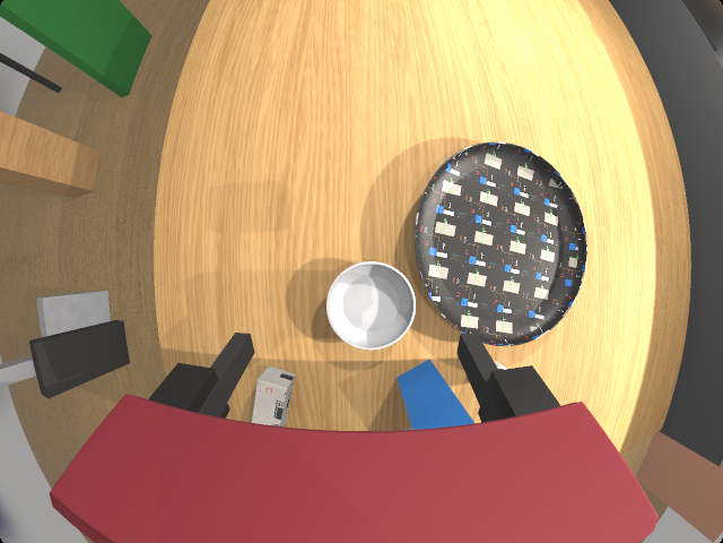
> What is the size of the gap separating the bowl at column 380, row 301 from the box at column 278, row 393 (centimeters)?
8.1
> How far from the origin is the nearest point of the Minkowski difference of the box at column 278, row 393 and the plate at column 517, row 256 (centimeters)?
18.3
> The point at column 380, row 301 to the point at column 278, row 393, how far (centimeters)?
15.5
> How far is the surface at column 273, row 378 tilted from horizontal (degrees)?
89
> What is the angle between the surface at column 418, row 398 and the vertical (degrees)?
0
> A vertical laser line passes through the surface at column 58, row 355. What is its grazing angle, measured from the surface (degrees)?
0
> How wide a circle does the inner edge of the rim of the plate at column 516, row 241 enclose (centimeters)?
24.2
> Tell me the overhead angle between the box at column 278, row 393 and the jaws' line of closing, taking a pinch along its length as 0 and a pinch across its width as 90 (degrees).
75
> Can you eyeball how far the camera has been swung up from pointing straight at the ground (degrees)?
1
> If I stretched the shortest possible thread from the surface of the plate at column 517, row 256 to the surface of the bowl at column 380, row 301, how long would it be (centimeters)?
1.3
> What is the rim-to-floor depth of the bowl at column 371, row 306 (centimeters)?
2.0
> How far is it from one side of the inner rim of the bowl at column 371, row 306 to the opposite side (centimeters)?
9.1
